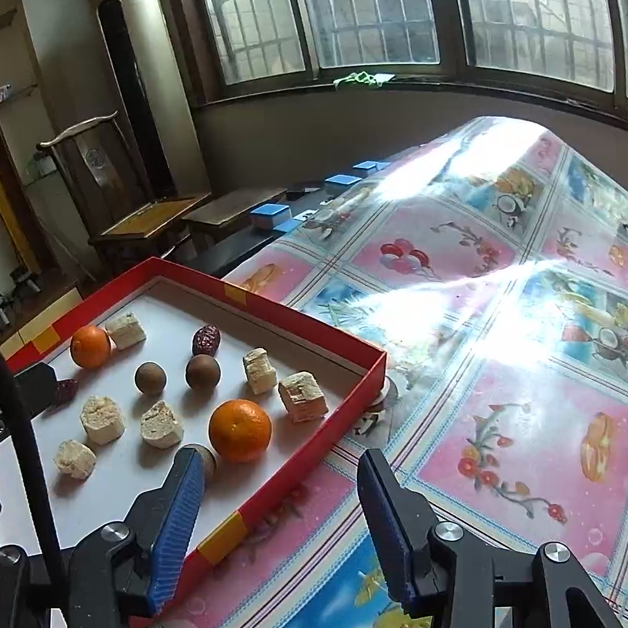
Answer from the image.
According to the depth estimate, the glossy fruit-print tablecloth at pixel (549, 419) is 18.8 cm from the camera.
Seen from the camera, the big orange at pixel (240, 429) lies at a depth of 19.0 cm.
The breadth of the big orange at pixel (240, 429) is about 3.3 cm.
